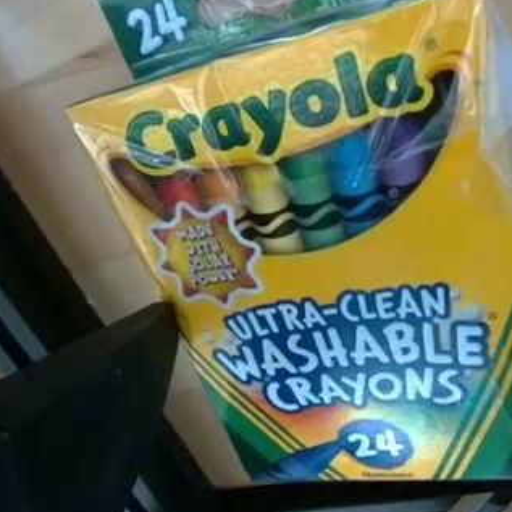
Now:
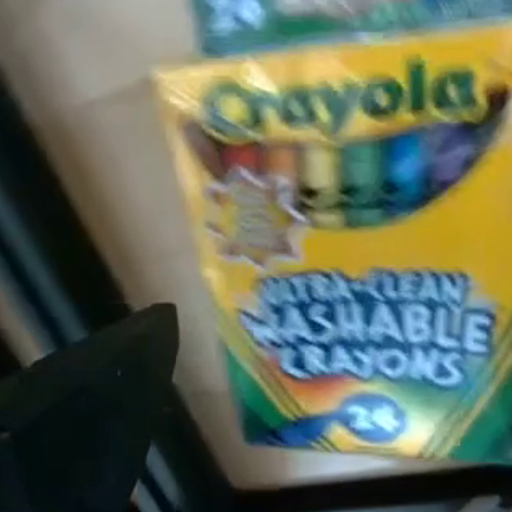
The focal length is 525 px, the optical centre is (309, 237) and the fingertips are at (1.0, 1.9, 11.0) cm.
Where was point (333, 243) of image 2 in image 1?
[294, 269]
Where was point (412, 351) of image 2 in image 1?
[403, 372]
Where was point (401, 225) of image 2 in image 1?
[364, 241]
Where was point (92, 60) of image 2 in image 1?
[25, 36]
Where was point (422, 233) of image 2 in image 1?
[389, 246]
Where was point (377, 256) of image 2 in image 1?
[344, 277]
